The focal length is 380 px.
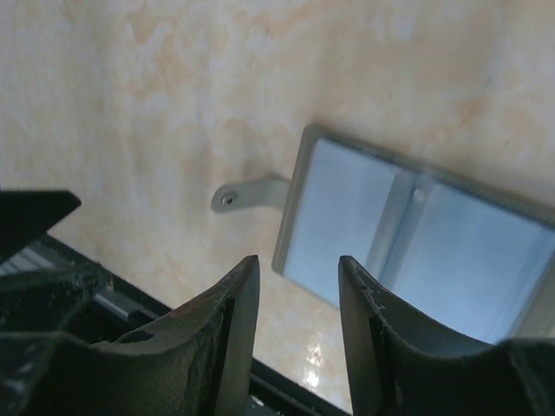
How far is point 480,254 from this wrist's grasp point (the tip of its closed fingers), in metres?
0.092

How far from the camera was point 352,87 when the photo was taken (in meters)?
0.210

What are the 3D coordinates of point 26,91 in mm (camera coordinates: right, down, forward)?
(-285, -133, 450)

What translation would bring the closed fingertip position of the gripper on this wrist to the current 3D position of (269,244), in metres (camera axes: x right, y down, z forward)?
(-0.014, 0.005, 0.121)

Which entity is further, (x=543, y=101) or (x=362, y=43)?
(x=362, y=43)

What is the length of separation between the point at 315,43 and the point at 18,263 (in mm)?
489

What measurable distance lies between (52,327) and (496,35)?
0.247 meters

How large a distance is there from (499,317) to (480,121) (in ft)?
0.312

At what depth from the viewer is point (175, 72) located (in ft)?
0.966

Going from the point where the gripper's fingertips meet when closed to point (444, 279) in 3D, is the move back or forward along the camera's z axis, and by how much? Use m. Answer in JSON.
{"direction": "forward", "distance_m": 0.037}

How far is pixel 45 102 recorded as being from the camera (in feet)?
1.401

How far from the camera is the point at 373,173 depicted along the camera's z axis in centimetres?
20.1

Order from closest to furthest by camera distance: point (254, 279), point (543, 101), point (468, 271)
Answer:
1. point (254, 279)
2. point (543, 101)
3. point (468, 271)

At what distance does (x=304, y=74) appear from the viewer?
22.7 centimetres

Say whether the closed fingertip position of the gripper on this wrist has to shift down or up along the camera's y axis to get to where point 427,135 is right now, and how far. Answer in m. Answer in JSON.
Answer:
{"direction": "up", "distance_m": 0.059}

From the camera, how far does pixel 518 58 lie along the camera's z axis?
0.159 metres

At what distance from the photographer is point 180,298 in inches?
13.65

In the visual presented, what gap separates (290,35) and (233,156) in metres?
0.091

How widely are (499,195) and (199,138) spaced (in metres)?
0.210

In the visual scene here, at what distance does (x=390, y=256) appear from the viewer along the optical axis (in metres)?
0.203

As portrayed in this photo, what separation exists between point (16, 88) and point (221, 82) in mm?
332

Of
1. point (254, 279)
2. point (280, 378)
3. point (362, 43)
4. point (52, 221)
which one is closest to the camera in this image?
point (254, 279)

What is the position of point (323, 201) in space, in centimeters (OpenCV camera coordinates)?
(2.8, -0.4, 22.4)

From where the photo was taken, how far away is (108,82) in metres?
0.350

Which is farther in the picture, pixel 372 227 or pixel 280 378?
pixel 280 378

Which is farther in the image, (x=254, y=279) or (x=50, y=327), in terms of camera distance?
(x=50, y=327)

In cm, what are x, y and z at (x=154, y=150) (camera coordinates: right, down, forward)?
(-10.3, -4.9, 32.8)
